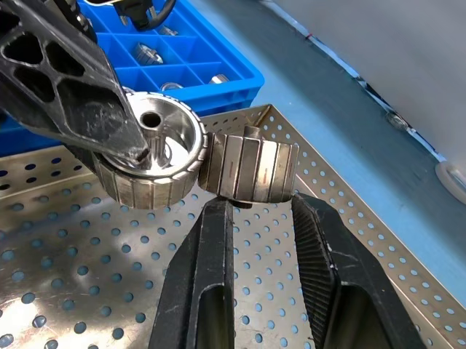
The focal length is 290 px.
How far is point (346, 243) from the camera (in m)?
0.069
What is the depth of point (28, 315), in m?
0.156
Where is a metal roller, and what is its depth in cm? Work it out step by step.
Position in the image: (248, 169)
Edges: (205, 158), (294, 171)
Apparent size = √((294 − 205)² + (171 − 158)²) = 90 px
Physical size ≈ 3.2 cm
Depth = focal length × physical size / apparent size = 290 × 3.2 / 90 = 10.3 cm
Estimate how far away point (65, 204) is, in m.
0.201
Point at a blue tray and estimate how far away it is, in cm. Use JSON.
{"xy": [196, 54], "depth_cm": 36.0}
